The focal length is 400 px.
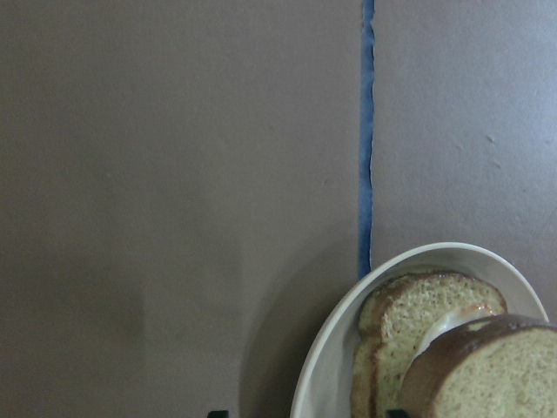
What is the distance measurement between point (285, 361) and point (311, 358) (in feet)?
0.107

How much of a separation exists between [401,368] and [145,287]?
5.45 inches

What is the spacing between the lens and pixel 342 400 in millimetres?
221

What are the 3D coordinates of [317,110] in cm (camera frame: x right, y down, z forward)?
(2.2, -5.8, 23.1)

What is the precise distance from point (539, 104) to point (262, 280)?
0.865 ft

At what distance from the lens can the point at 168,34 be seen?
19.8 centimetres

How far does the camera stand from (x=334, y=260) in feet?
0.762

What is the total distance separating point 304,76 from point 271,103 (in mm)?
27

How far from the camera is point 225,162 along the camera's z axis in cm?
20.8

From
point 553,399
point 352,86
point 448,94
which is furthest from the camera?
point 448,94

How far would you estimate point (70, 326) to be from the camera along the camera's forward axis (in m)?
0.176

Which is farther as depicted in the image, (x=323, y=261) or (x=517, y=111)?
(x=517, y=111)

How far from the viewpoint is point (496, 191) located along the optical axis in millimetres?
291

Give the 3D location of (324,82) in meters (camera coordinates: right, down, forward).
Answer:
(0.026, -0.075, 0.234)

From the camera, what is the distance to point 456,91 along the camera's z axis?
0.277m

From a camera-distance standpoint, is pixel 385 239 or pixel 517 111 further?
pixel 517 111

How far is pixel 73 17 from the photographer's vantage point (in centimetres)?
18.1

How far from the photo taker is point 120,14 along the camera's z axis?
7.45 inches

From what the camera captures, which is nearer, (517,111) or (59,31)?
(59,31)

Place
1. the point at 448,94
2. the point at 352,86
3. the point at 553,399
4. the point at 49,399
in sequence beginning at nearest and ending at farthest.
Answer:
the point at 49,399
the point at 553,399
the point at 352,86
the point at 448,94

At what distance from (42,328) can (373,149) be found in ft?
0.643

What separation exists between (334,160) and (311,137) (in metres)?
0.020

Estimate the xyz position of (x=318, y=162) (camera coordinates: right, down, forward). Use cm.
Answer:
(2.2, -2.8, 23.0)
